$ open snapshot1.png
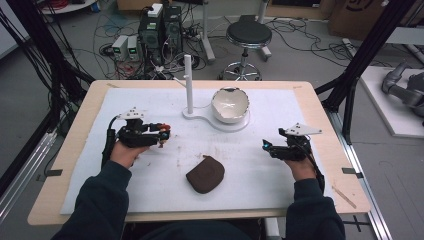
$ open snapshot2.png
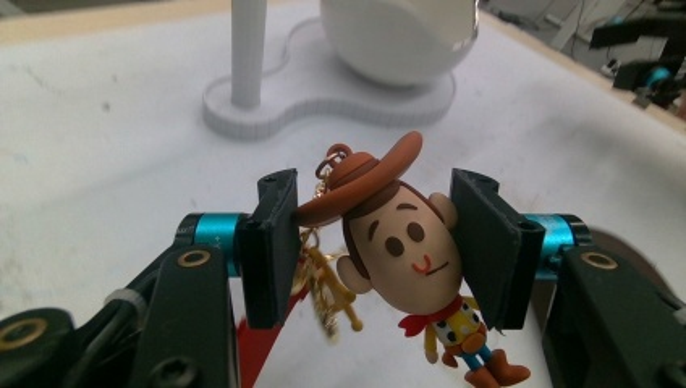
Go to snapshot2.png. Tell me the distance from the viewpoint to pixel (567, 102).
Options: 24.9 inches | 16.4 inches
16.4 inches
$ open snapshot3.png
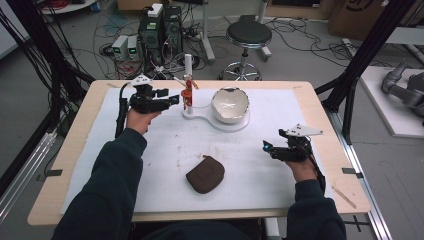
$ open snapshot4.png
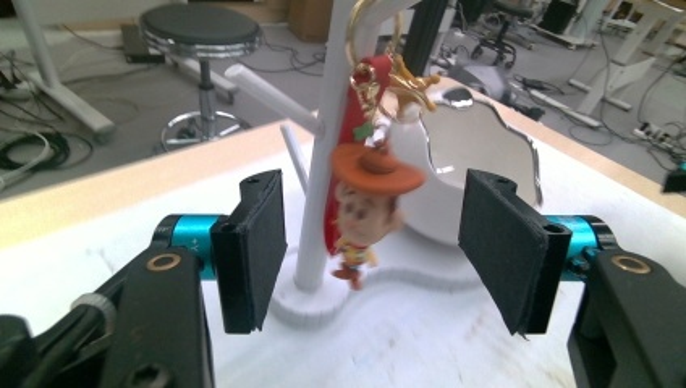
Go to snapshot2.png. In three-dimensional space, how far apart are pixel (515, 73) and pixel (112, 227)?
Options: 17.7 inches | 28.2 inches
17.7 inches
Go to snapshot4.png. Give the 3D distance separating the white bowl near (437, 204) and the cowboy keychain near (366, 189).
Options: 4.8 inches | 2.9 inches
4.8 inches
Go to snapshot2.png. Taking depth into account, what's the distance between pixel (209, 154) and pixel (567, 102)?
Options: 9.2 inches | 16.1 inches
16.1 inches
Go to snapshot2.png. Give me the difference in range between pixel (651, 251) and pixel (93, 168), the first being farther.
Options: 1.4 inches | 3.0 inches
3.0 inches
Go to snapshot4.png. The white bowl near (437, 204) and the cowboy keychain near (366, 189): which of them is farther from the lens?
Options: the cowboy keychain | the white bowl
the white bowl
